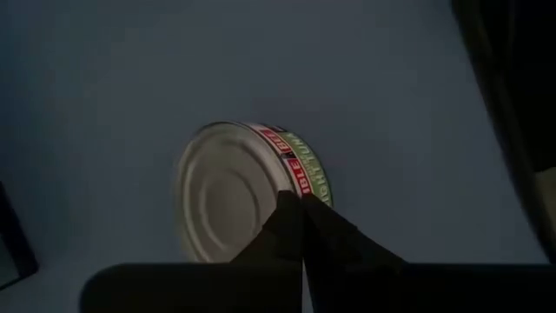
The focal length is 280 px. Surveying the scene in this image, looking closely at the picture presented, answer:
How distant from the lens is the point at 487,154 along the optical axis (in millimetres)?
194

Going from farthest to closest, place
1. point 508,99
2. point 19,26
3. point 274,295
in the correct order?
point 508,99 > point 19,26 > point 274,295

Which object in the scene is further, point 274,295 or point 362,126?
point 362,126

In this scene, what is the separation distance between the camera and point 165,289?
3.6 cm

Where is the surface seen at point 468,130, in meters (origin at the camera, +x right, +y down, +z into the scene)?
(0.131, -0.020, 0.193)

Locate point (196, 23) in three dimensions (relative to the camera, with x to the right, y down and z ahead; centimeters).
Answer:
(-5.4, -8.7, 18.0)

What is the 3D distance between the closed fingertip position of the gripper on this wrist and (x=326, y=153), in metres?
0.08

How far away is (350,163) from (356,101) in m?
0.04

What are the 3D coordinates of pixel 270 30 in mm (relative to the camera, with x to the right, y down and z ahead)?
(-6, -84, 183)

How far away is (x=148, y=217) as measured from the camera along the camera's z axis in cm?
18.1

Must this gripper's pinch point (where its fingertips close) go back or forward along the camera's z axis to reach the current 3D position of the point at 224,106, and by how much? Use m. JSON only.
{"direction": "forward", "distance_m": 0.073}

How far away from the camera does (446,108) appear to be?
0.19 m

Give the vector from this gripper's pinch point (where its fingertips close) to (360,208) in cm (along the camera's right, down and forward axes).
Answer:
(4.4, 1.4, 8.0)

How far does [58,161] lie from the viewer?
0.577 ft

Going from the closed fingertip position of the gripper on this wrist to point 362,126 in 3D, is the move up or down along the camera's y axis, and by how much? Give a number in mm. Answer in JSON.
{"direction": "up", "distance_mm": 41}

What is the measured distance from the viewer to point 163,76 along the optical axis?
0.18 metres

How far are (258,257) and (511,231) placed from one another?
8.52 inches

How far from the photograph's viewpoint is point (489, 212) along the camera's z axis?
19.4 cm

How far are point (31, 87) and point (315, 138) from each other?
18.2cm

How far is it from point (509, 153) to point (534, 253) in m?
0.07

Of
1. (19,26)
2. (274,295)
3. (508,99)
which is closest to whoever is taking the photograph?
(274,295)

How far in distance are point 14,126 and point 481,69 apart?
308 millimetres

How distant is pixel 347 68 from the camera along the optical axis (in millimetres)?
187

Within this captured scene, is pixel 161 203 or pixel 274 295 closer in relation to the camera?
pixel 274 295

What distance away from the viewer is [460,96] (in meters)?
0.19

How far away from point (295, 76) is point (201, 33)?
0.219ft
